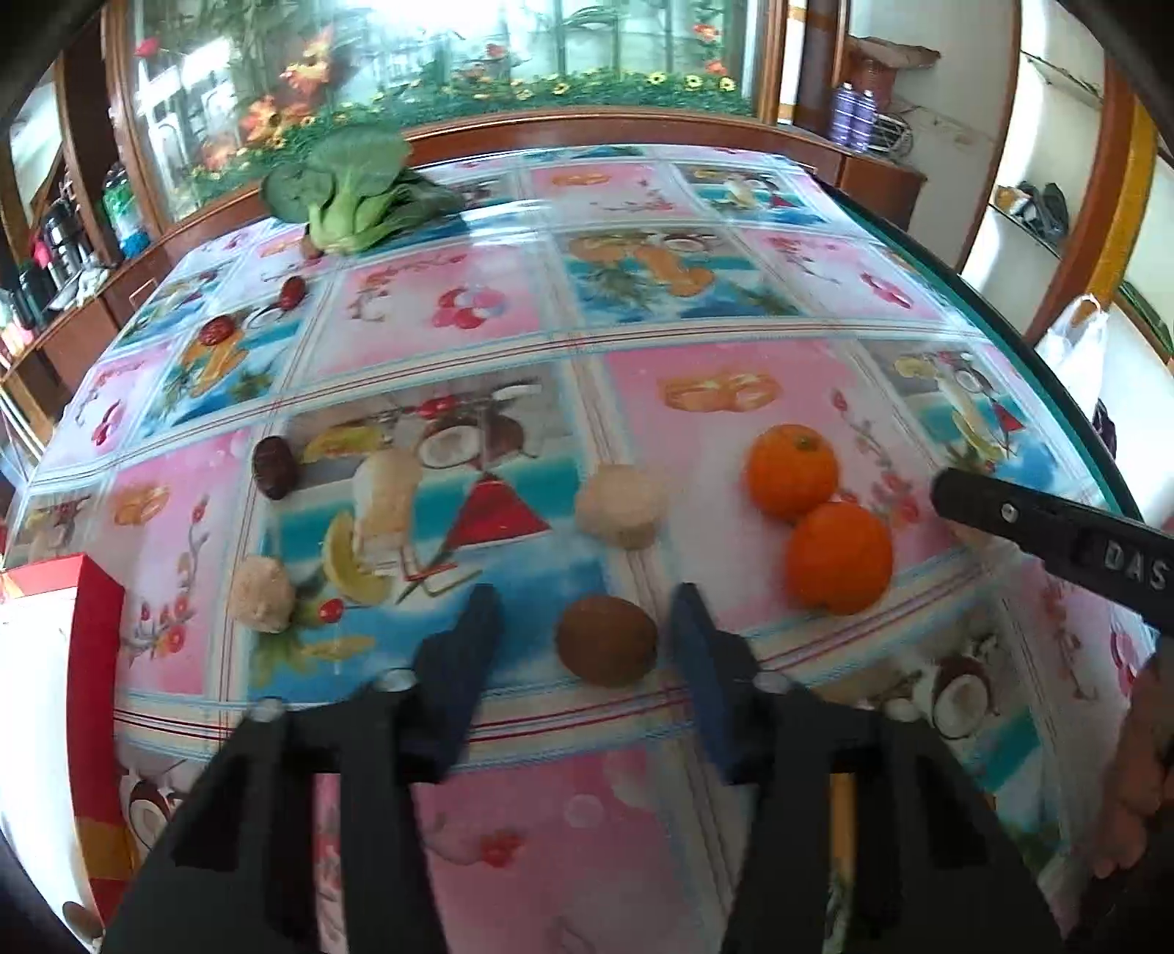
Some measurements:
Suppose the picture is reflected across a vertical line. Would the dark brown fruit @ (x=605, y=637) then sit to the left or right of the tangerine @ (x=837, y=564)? right
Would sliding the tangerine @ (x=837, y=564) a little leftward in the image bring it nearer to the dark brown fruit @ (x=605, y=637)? yes
